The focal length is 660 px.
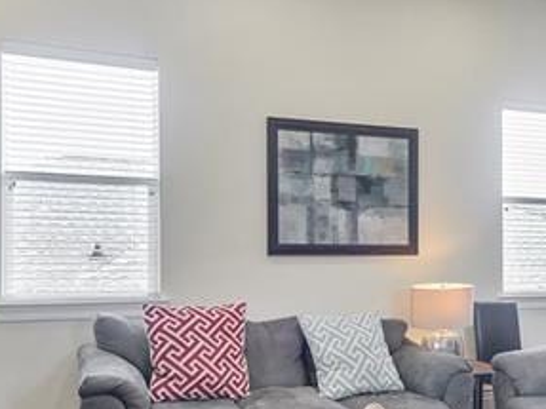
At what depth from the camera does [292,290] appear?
13.9ft

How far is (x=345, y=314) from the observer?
4.29m

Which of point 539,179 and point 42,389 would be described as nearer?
point 42,389

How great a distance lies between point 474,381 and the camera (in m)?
3.76

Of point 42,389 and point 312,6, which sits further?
point 312,6

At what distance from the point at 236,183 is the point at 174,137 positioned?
47cm

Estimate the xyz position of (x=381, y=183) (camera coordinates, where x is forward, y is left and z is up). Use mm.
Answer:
(4486, -740, 134)

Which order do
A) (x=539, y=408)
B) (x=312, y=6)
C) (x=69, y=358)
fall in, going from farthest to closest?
(x=312, y=6), (x=69, y=358), (x=539, y=408)

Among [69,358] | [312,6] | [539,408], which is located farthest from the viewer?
[312,6]

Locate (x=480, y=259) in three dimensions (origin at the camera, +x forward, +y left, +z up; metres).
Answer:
(4.71, -1.51, -0.40)

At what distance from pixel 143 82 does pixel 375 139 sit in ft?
5.08

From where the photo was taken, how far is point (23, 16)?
3.89 metres

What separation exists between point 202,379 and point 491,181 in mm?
2644

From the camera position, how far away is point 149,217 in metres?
4.02

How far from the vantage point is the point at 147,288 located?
3.98 meters

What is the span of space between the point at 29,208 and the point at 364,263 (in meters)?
2.11

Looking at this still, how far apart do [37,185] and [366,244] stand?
2.07m

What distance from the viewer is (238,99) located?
4.23 m

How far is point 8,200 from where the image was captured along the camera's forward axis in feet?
12.4

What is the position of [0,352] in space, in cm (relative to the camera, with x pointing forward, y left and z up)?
(367, 150, -83)

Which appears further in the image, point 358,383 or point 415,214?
point 415,214

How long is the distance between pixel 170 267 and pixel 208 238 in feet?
0.95

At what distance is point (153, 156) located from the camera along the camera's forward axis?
160 inches
